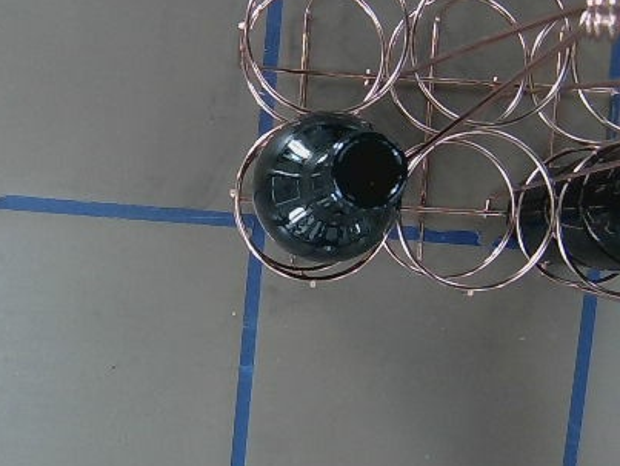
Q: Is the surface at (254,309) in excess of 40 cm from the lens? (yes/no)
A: Yes.
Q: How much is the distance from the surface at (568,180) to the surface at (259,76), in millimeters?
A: Around 190 mm, point to point.
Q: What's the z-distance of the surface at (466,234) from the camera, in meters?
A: Approximately 0.504 m.
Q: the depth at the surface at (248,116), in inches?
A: I'd estimate 19.1 in.
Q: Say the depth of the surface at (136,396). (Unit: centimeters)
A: 48.7 cm or so.
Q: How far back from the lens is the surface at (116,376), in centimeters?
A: Roughly 48.5 cm from the viewpoint.
